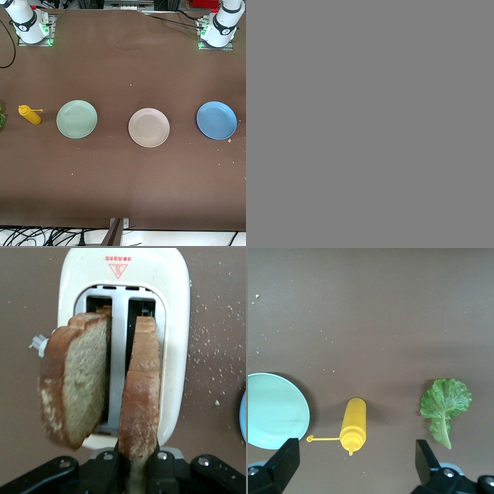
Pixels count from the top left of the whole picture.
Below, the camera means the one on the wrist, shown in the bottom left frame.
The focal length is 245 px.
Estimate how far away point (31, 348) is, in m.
0.41
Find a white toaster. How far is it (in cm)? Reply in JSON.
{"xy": [125, 260], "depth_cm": 22.1}
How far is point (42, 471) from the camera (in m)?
0.10
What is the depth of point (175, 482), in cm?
9.2
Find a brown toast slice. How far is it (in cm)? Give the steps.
Pixel: (140, 393)
Opposite edges: (121, 404), (159, 406)
Apparent span = sqrt((159 - 121)^2 + (406 - 404)^2) = 38 px
Actual span ≈ 1.7 cm
Distance from the camera = focal length * actual span / apparent span = 245 * 1.7 / 38 = 11.0 cm
